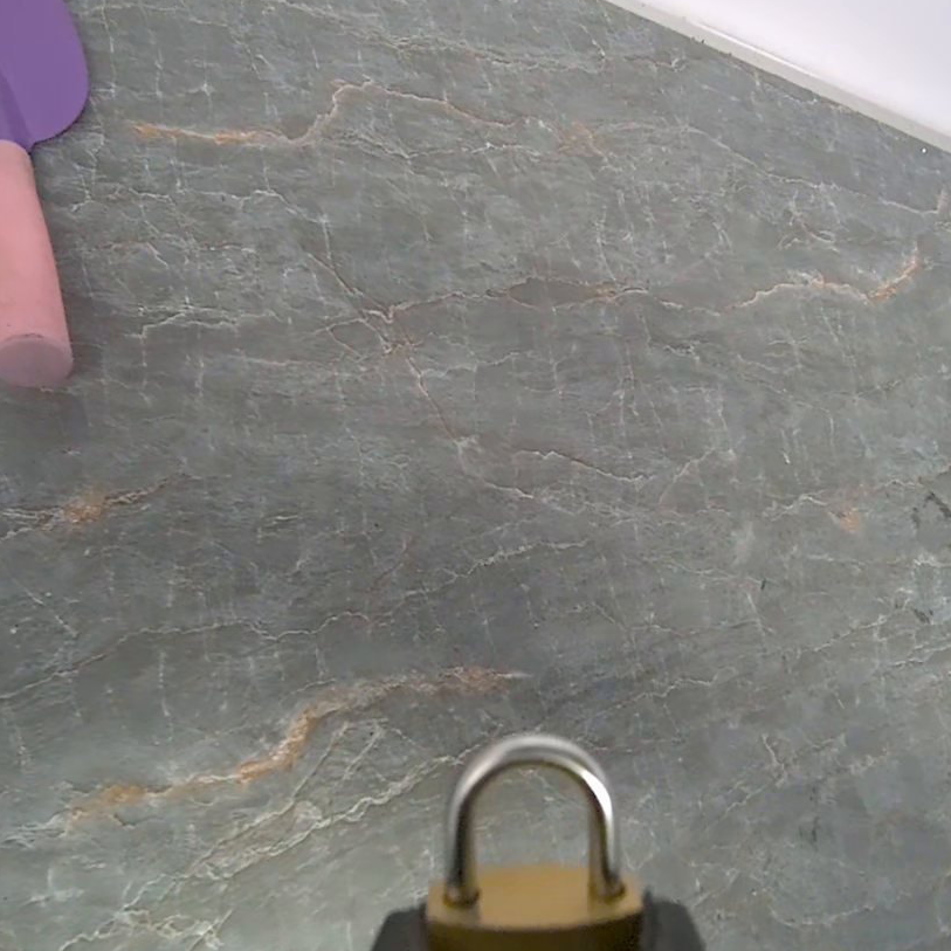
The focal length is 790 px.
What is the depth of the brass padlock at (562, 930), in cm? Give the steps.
Physical size ≈ 2.3 cm
Edges: (427, 930), (639, 930)
Size in the image = 639 − 427 = 212 px
Depth = focal length × physical size ÷ size in the image = 790 × 2.3 ÷ 212 = 8.6 cm
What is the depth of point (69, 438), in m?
0.304
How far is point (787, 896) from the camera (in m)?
0.362
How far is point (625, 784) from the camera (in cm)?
34.8
